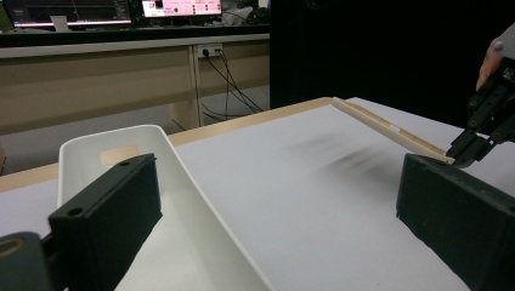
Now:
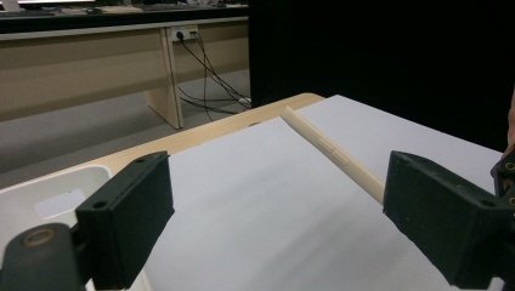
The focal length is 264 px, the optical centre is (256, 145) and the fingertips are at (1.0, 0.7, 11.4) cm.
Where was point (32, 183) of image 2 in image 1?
[95, 135]
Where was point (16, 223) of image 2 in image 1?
[86, 169]
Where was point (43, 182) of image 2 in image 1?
[105, 135]
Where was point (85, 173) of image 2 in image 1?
[142, 131]
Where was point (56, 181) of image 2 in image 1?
[117, 135]
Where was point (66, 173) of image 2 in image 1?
[124, 130]
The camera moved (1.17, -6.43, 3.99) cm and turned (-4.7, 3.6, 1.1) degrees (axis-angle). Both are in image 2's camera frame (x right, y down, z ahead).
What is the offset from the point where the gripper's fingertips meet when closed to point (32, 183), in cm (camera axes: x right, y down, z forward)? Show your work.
In image 1: (95, 135)
Lens distortion: small
With the camera's turn undone = (95, 135) rotated by (4.7, -3.6, -1.1) degrees = (70, 116)
Disparity in y = 116 − 183 = -67 px
Pixels from centre = 116 − 145 = -29 px
Depth = (focal length × move down − pixels from centre × move ahead) / disparity = (264 × (-6.43) − (-29) × 3.99) / (-67) = (-1697.52 − (-115.71)) / (-67) = -1581.81 / (-67) = 23.6 cm
Right of the camera ≈ -20.3 cm
Down from the camera ≈ 3.5 cm
Offset = (right, down, depth) − fingertips = (-20.3, 3.5, 23.6) − (1.0, 0.7, 11.4) = (-21.3, 2.8, 12.2) cm
Would closing now pinch that exact spot? no
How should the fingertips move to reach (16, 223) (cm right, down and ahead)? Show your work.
In image 1: (86, 169)
Lens distortion: small
With the camera's turn undone = (86, 169) rotated by (4.7, -3.6, -1.1) degrees = (63, 151)
Disparity in y = 151 − 223 = -72 px
Pixels from centre = 151 − 145 = 6 px
Depth = (focal length × move down − pixels from centre × move ahead) / disparity = (264 × (-6.43) − 6 × 3.99) / (-72) = (-1697.52 − 23.94) / (-72) = -1721.46 / (-72) = 23.9 cm
Right of the camera ≈ -22.0 cm
Down from the camera ≈ 7.2 cm
Offset = (right, down, depth) − fingertips = (-22.0, 7.2, 23.9) − (1.0, 0.7, 11.4) = (-23.0, 6.5, 12.5) cm
Would closing now pinch that exact spot? no
